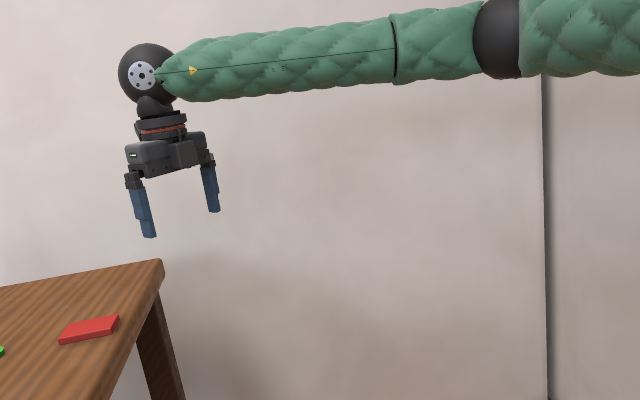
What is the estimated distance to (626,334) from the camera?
3.744 feet

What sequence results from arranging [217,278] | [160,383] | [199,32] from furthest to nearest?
[217,278] → [199,32] → [160,383]

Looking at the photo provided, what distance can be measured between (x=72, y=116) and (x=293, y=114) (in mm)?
536

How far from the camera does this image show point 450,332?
1.412 metres

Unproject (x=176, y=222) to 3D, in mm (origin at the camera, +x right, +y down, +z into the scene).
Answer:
(-377, 59, 1210)

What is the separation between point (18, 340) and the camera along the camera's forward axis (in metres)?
0.746

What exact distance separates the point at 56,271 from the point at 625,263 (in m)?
1.418

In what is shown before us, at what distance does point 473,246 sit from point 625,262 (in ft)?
1.237

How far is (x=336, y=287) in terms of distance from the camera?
1.321 m

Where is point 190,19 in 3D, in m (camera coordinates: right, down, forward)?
(-0.310, -0.432, 1.102)

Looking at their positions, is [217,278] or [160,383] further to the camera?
[217,278]

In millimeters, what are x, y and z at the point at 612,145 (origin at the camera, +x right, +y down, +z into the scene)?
(685, -128, 1078)

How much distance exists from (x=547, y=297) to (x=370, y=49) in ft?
3.879

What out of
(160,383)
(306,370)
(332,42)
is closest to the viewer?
(332,42)

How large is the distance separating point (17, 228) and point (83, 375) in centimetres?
71.4

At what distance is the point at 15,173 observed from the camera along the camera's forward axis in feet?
3.691

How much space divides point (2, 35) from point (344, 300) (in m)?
1.076

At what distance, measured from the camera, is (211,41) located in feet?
2.043

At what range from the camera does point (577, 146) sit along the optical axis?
1198 millimetres

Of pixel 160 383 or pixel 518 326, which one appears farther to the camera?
pixel 518 326

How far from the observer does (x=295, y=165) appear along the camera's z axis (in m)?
1.222

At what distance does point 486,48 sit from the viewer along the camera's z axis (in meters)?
0.593

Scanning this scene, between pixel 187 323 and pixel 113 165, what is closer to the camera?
pixel 113 165
